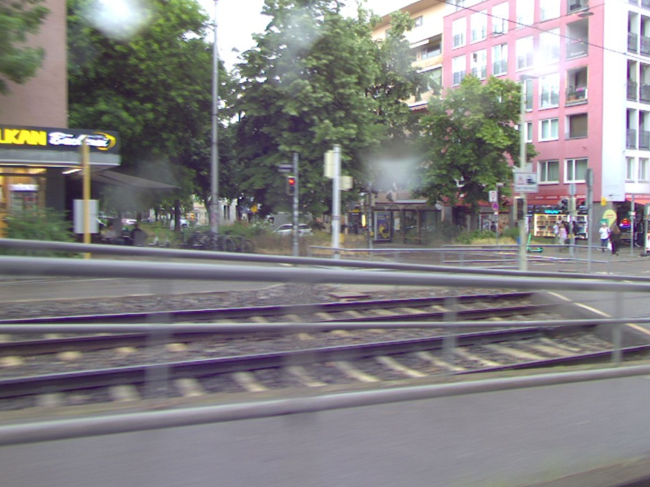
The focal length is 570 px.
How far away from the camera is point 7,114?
685 inches

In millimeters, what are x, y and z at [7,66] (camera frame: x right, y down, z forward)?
(-7164, -3840, 12336)

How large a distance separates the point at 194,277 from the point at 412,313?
684 centimetres

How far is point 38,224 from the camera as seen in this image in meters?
14.7

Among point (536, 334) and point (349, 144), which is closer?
point (536, 334)

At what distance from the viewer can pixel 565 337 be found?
29.9ft

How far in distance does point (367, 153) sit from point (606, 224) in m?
17.6

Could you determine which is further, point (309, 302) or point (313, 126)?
point (313, 126)

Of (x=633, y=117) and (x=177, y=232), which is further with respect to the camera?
(x=633, y=117)

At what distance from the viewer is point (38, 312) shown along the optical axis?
870 centimetres

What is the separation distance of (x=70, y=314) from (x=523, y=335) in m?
6.84

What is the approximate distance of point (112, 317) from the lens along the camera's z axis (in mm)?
8626

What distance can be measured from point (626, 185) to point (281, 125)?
2566 centimetres

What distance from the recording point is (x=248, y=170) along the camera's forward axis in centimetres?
2455

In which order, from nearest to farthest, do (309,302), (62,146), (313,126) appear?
(309,302)
(62,146)
(313,126)

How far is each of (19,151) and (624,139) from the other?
35192 millimetres

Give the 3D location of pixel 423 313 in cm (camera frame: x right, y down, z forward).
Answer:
(166, 115, 1000)

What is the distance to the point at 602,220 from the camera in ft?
113

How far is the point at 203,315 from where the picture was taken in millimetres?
9273

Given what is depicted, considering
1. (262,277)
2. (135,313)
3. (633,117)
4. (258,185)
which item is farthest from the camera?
(633,117)

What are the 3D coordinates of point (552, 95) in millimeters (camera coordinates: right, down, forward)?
(15540, -9780, 40015)

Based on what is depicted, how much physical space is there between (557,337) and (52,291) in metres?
9.26

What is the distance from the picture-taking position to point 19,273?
14039 millimetres
